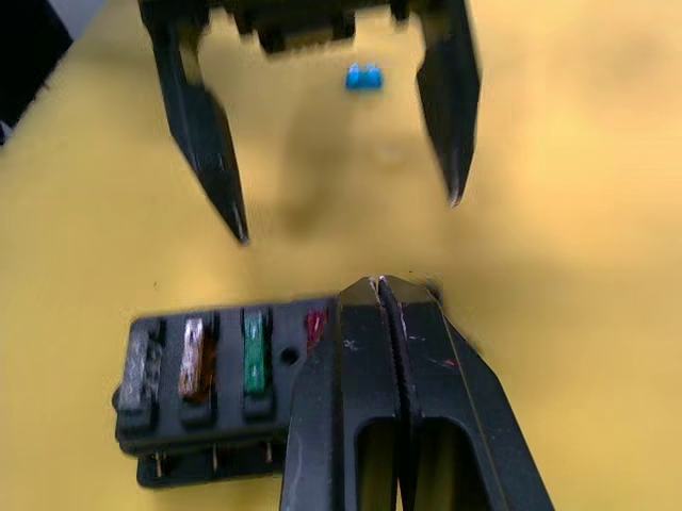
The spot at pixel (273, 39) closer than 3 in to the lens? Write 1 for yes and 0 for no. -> 0
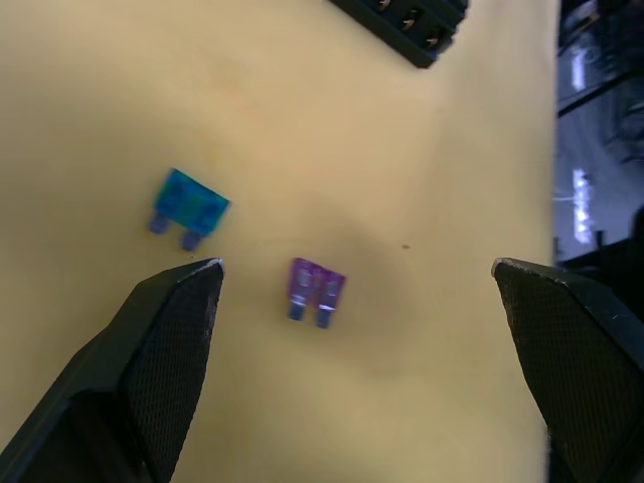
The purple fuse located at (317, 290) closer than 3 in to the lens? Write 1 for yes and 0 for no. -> 0
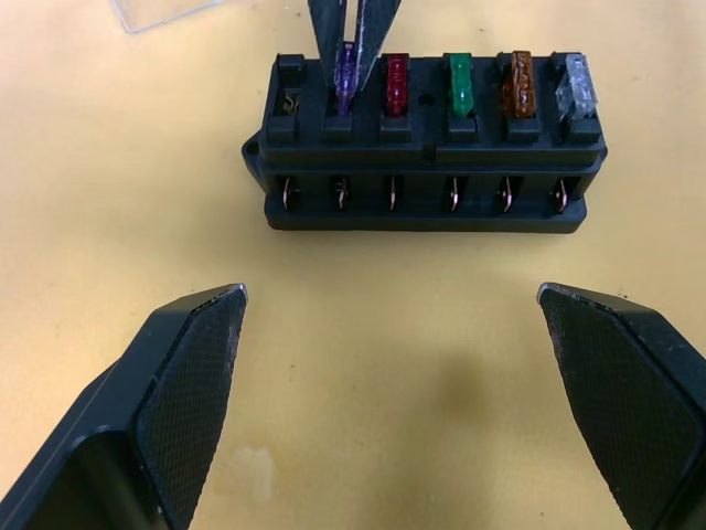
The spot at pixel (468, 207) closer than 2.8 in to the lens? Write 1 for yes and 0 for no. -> 0
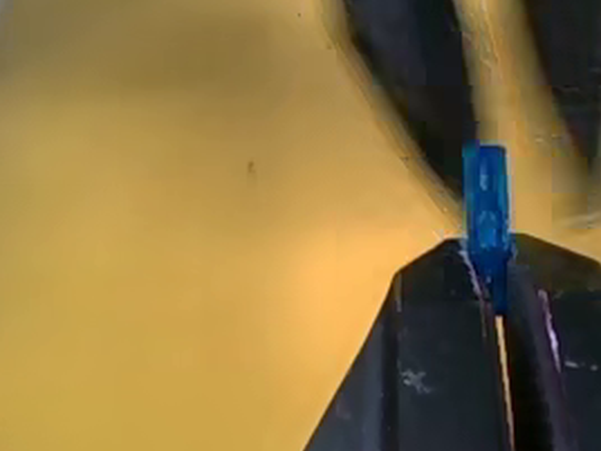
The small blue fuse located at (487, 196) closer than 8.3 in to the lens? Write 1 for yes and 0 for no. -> 1
